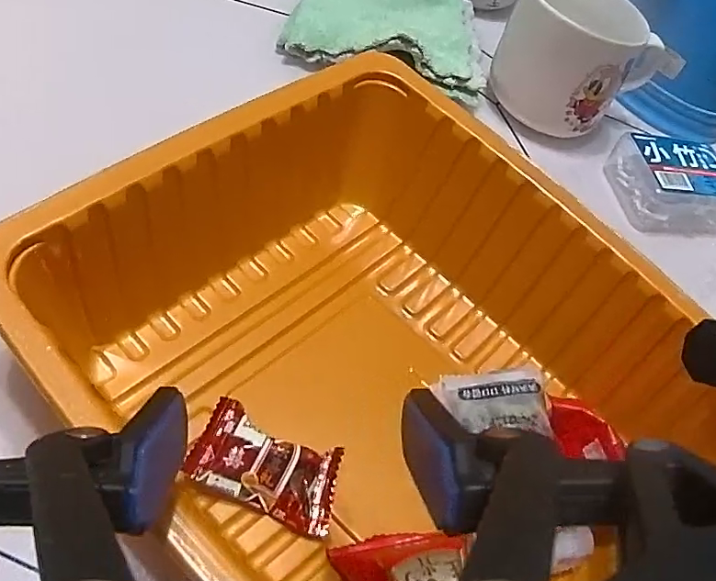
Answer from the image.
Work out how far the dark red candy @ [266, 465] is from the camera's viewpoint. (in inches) It's about 9.1 in away.
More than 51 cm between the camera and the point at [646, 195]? no
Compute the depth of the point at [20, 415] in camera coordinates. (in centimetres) Maybe 23.5 cm.
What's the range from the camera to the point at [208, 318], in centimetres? Approximately 27.7 cm.
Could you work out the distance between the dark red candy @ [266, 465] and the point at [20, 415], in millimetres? The distance is about 96 mm.
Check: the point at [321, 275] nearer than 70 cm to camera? yes
